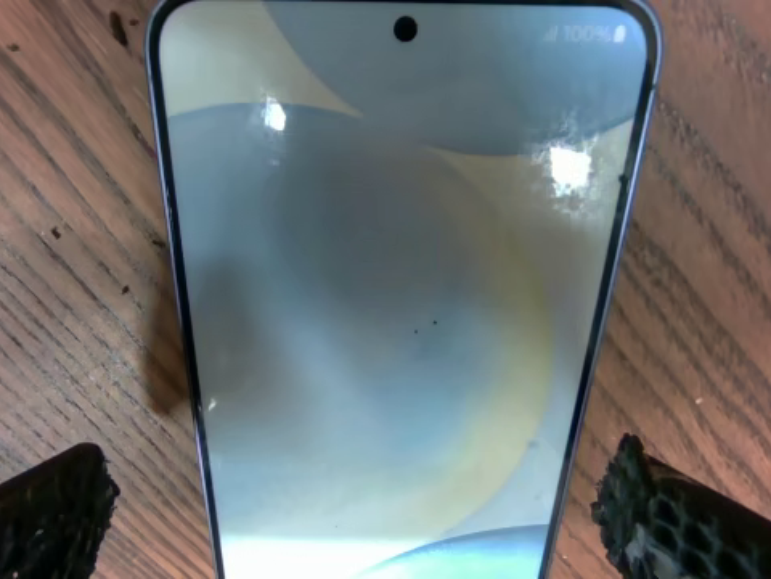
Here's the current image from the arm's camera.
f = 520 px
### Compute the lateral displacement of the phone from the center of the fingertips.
right 0.6 cm

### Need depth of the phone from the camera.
about 8.8 cm

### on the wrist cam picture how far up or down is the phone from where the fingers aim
up 3.6 cm

